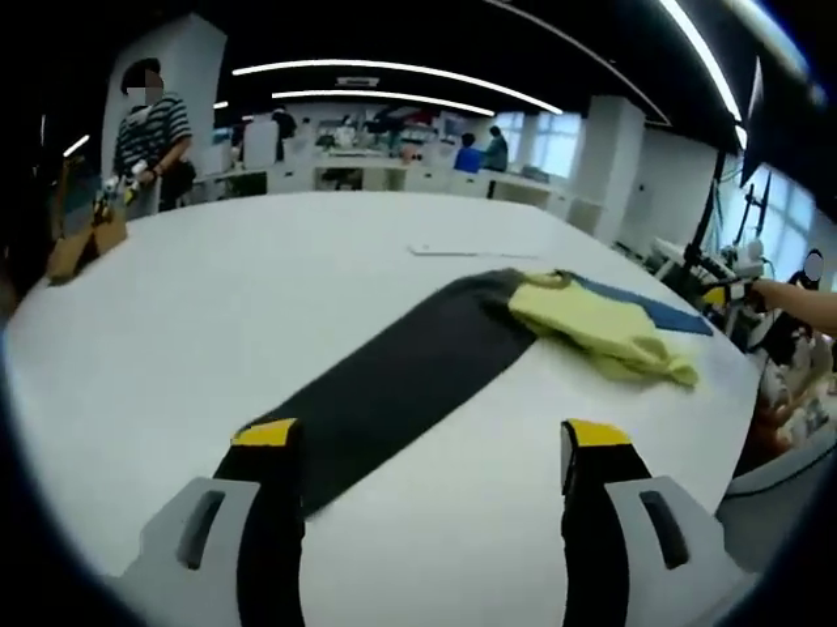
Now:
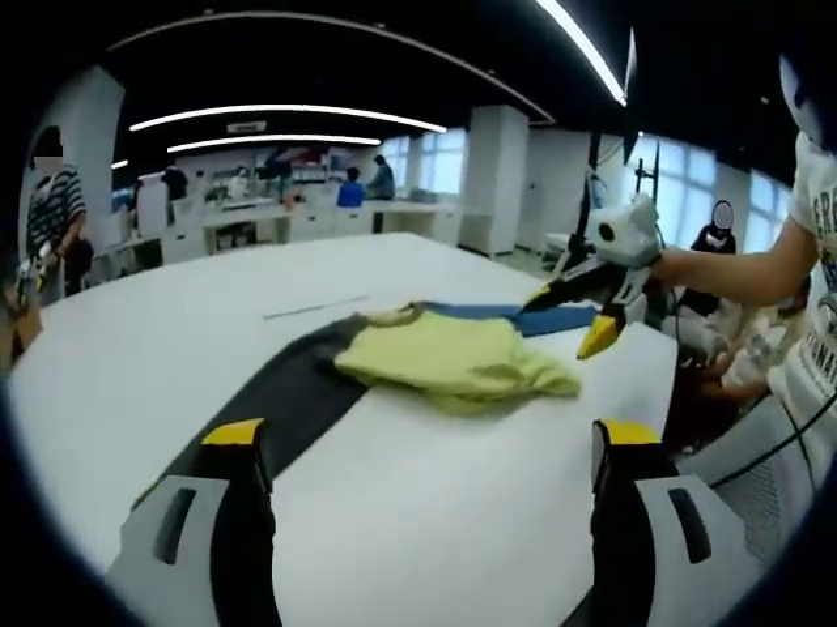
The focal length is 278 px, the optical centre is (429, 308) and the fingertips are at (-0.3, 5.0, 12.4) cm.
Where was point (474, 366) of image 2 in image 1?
[635, 335]
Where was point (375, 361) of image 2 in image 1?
[549, 312]
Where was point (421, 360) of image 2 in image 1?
[586, 321]
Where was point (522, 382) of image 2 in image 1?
[663, 361]
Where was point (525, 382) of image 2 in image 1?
[664, 362]
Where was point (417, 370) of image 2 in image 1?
[588, 328]
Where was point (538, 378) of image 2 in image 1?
[671, 362]
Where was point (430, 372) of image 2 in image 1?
[601, 333]
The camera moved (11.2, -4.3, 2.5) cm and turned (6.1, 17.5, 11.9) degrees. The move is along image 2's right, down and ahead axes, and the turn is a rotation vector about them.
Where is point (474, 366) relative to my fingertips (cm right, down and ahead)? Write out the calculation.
Same point in image 1: (635, 335)
Lens distortion: too large to triangulate
Depth by eye ≈ 30.1 cm
Right of the camera ≈ 5.0 cm
Down from the camera ≈ 6.4 cm
Offset = (right, down, depth) − fingertips = (5.0, 6.4, 30.1) − (-0.3, 5.0, 12.4) = (5.3, 1.4, 17.7) cm
If I closed now, would that point be between the fingertips? no
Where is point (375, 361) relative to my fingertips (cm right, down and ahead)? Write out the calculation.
Same point in image 1: (549, 312)
Lens distortion: too large to triangulate
Depth by eye ≈ 32.9 cm
Right of the camera = (x − centre x) × depth / focal length = (375 − 429) × 32.9 / 278 = -6.4 cm
Down from the camera = (y − centre y) × depth / focal length = (361 − 308) × 32.9 / 278 = 6.3 cm
Offset = (right, down, depth) − fingertips = (-6.4, 6.3, 32.9) − (-0.3, 5.0, 12.4) = (-6.1, 1.3, 20.5) cm
If I closed now, would that point be between the fingertips? no
